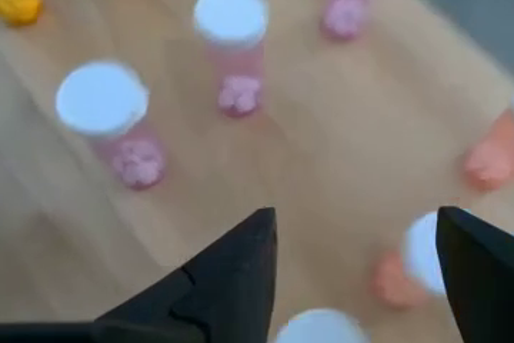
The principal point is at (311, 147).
<question>camera frame is x forward, y left, z up. where is the pink bottle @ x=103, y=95, in centimetres?</question>
<answer>(14.9, 7.0, 1.7)</answer>
